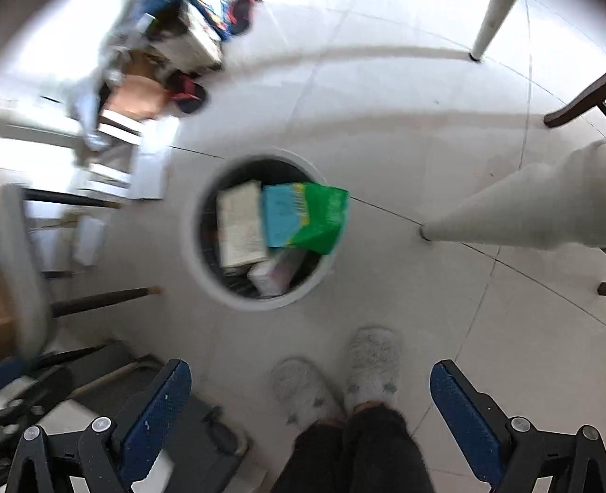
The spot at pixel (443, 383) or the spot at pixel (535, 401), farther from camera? The spot at pixel (535, 401)
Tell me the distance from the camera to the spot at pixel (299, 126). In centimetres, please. About 76.1 cm
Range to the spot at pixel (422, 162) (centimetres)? About 68.4 cm
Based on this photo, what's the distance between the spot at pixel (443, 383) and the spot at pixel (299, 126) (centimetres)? About 77.3 cm
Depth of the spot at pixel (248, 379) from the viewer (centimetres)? About 75.9 cm
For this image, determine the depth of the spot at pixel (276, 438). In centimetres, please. About 73.5 cm
